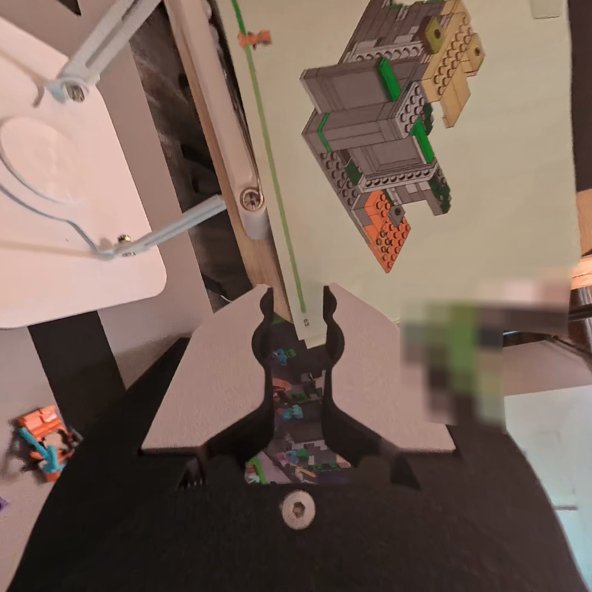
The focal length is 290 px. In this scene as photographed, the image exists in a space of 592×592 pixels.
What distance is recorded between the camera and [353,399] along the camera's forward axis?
72mm

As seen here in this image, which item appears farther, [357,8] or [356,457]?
[357,8]

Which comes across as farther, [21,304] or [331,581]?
[21,304]

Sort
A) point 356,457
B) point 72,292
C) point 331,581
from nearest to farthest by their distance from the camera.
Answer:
point 331,581 → point 356,457 → point 72,292

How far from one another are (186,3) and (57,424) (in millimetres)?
238

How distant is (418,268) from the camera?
6.27 inches

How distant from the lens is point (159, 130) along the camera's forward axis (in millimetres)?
1557

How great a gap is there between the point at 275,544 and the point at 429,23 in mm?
209

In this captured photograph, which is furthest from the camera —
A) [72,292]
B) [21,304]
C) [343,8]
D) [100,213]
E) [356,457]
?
[100,213]

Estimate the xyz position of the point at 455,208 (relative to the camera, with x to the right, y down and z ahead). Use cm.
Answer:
(8.6, -4.7, 15.8)

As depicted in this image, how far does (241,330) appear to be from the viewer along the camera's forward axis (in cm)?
9.7

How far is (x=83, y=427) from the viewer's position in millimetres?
199

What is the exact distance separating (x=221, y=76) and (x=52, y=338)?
0.642 ft

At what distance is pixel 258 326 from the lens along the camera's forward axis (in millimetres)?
99

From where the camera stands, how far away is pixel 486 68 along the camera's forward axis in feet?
0.49

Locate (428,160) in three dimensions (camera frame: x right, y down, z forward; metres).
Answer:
(0.069, -0.069, 0.151)

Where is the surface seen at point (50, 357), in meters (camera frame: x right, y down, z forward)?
(-0.165, 0.042, 0.194)

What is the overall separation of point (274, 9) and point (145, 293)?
232mm

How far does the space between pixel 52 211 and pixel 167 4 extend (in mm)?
154

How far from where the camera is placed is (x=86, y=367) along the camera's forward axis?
0.696 feet

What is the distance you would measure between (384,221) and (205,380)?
0.12 metres

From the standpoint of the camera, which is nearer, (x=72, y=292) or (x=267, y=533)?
(x=267, y=533)

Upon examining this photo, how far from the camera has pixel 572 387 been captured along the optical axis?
366.6 centimetres
